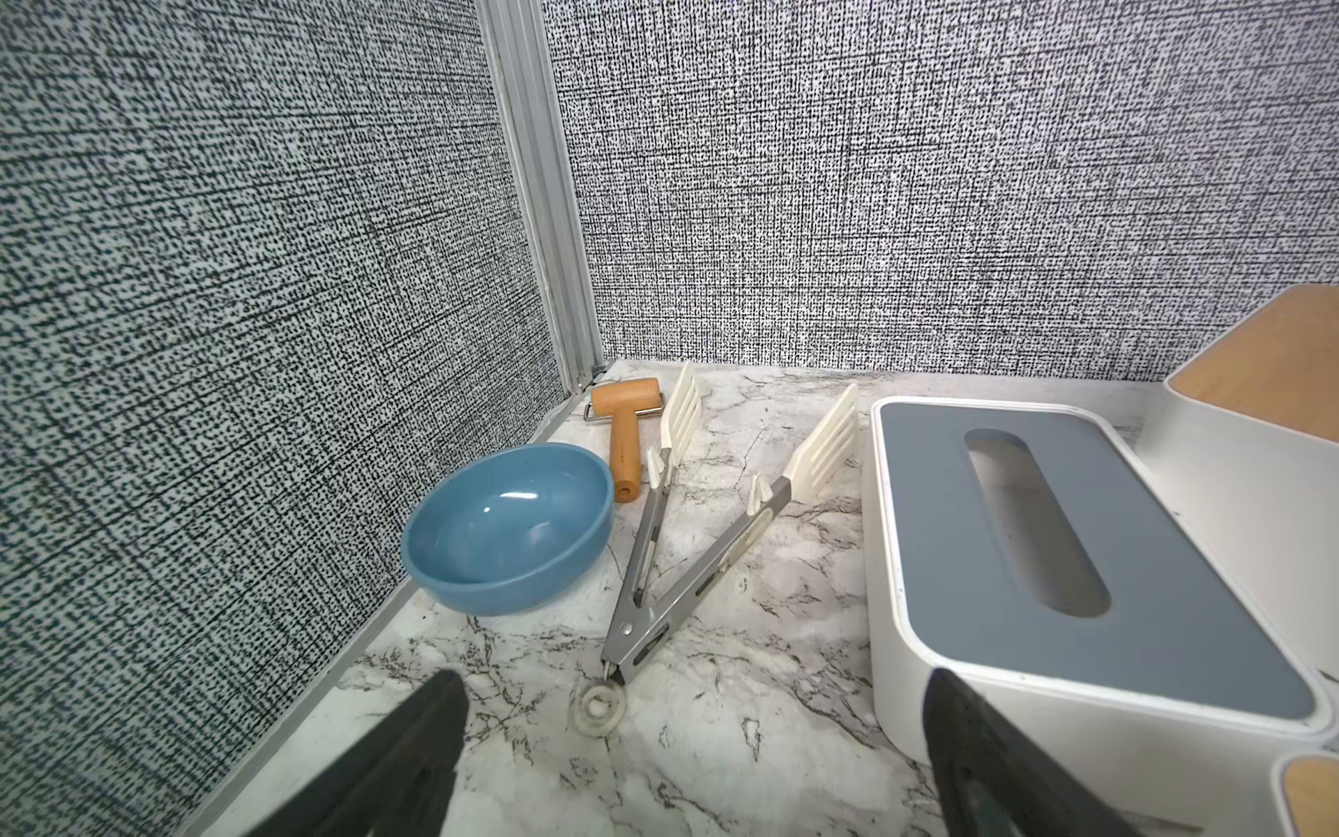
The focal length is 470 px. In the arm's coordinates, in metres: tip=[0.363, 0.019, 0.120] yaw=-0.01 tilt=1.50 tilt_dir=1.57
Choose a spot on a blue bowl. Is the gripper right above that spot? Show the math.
Blue bowl: pixel (504, 538)
Spot straight below the gripper: below the picture
Gap right in the picture ≈ -0.121 m
Gap up in the picture ≈ 0.162 m
Picture right, in the arm's axes = (cos(yaw), sin(yaw)) = (cos(-0.01), sin(-0.01)) = (1.000, -0.010)
Picture up, in the arm's axes = (-sin(yaw), cos(yaw)) = (0.010, 1.000)
Move = gap right × picture right + gap up × picture up = -0.121 × (1.000, -0.010) + 0.162 × (0.010, 1.000) = (-0.119, 0.163) m
Goal = tip + move = (0.363, 0.019) + (-0.119, 0.163) = (0.244, 0.182) m
Length of the move = √((-0.119)² + 0.163²) = 0.202 m
Lined up (within 0.02 m)? 0.202 ≥ 0.02, so no
